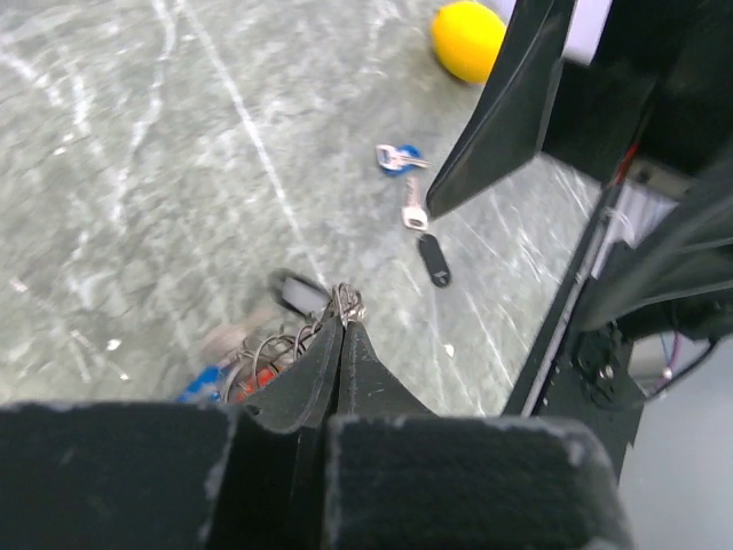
Give me the range from the camera to the point at 573,366. Use centimeters.
44 cm from the camera.

How far are the point at 138,135 and the point at 485,227 from each other, in centimeters?
Approximately 30 cm.

What's the distance to the point at 485,227 from the camera position, in centimeters?
Roughly 44 cm from the viewpoint.

